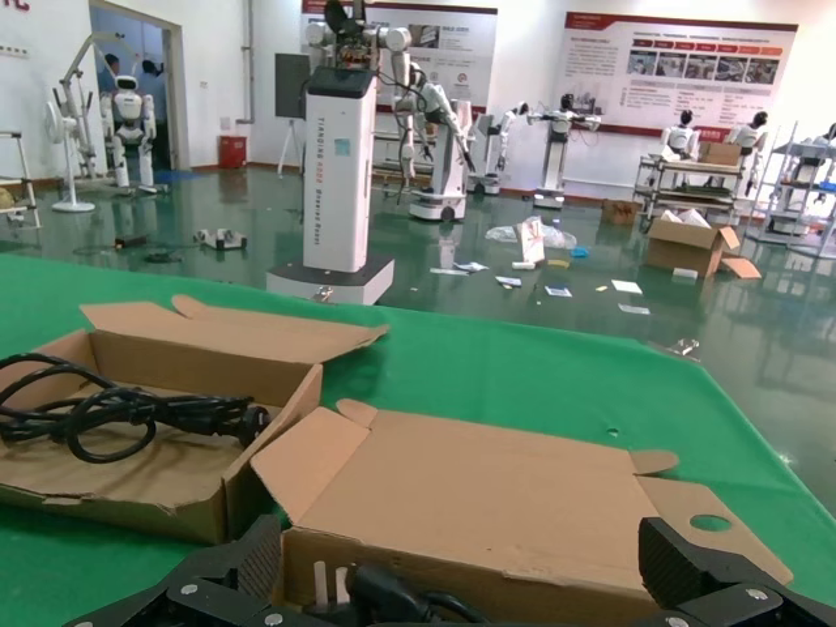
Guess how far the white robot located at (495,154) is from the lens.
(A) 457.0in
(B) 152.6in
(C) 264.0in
C
